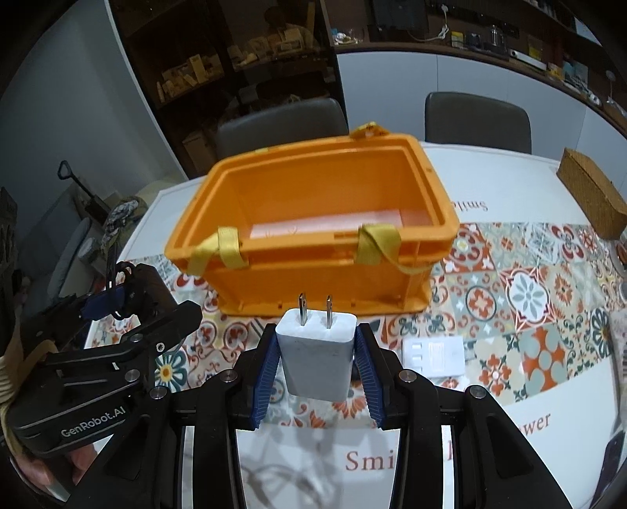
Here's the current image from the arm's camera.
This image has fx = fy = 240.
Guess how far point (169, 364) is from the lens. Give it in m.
~0.304 metres
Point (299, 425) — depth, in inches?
~9.2 inches
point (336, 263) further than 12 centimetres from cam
yep
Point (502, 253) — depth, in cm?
~30.3 centimetres
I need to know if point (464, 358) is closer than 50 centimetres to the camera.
yep
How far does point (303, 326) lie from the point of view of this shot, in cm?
~10.6 centimetres
